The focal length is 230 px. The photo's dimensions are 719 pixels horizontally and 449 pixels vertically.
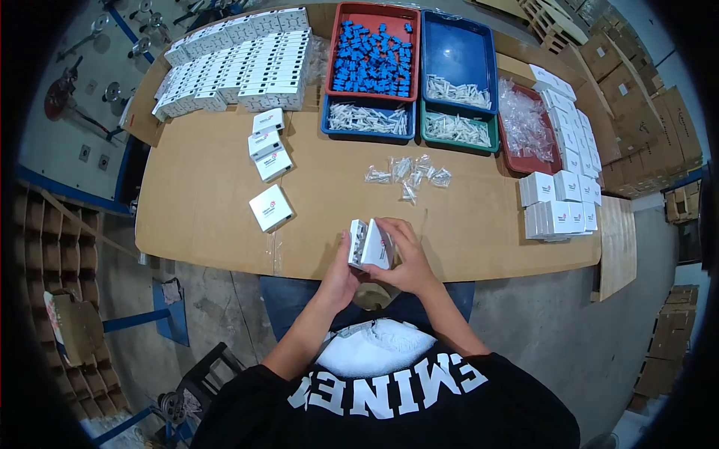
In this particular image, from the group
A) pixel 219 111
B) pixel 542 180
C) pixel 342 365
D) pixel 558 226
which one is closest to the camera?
pixel 342 365

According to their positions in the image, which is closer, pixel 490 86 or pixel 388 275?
pixel 388 275

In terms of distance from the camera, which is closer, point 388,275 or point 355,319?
point 388,275

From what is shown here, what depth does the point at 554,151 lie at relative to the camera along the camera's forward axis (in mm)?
564

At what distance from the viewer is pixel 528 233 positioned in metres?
0.535

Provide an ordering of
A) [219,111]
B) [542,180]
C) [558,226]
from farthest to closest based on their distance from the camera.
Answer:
[219,111]
[542,180]
[558,226]

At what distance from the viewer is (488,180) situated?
57.6 centimetres

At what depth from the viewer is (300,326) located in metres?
0.361

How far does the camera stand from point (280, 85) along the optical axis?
49.7cm

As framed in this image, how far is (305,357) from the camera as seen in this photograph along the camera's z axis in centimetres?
35.1

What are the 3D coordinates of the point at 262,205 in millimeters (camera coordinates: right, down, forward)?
(-246, -30, 514)

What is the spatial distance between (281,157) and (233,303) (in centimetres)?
108.0

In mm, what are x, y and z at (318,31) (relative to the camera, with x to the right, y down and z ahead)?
(-155, -618, 564)

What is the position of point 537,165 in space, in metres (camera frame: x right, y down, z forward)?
(0.552, -0.168, 0.573)

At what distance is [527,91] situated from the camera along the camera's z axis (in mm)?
590

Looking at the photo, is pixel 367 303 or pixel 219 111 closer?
pixel 219 111

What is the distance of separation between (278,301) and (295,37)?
2.479 ft

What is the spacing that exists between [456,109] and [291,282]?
0.647 m

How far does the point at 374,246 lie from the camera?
0.416 m

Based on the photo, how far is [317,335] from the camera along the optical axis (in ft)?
1.224

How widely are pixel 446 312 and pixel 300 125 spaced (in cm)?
57.0

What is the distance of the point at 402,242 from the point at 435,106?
41.2 centimetres

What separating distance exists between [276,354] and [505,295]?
1.381m
